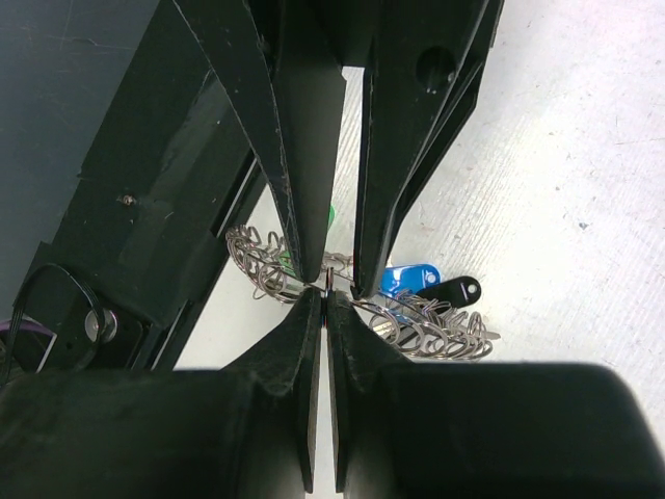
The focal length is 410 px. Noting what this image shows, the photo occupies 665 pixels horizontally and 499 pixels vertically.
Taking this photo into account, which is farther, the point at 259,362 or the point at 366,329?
the point at 366,329

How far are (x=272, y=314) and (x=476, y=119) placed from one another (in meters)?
0.213

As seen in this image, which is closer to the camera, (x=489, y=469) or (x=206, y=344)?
(x=489, y=469)

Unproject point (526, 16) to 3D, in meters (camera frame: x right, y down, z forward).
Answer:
(0.143, -0.170, 0.296)

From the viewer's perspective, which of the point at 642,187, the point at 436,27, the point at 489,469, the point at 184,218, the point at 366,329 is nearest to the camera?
the point at 489,469

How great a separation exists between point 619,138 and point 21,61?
0.499 meters

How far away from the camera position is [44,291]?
1.156ft

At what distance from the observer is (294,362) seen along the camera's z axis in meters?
0.082

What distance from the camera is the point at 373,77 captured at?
0.088 metres

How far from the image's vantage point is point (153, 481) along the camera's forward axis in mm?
28

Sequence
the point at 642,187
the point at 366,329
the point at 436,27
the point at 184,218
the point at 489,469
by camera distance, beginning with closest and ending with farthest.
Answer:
the point at 489,469
the point at 436,27
the point at 366,329
the point at 642,187
the point at 184,218

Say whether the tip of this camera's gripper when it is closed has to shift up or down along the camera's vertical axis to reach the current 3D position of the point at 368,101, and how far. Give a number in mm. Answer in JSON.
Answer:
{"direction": "up", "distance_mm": 52}

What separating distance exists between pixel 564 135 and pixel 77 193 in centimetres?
39.3

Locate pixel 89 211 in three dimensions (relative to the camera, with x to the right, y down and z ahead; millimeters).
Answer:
(-207, -31, 349)

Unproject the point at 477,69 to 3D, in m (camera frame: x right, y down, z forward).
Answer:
(0.044, -0.053, 0.120)

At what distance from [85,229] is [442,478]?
0.390 metres

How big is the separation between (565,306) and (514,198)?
0.084 m

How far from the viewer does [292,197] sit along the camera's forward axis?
118 mm

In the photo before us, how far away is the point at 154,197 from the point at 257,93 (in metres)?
0.275

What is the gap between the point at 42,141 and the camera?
1.183 ft

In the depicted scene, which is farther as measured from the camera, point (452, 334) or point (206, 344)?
point (206, 344)

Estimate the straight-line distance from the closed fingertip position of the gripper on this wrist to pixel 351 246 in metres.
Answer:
0.166

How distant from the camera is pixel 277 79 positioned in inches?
3.70

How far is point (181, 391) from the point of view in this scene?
0.105 feet

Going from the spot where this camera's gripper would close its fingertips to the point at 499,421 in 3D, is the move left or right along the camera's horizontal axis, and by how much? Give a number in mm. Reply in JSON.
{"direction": "right", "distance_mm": 16}

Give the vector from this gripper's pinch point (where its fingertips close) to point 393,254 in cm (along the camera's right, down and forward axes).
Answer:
(5.0, -1.4, 15.7)

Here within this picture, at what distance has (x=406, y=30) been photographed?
78 mm
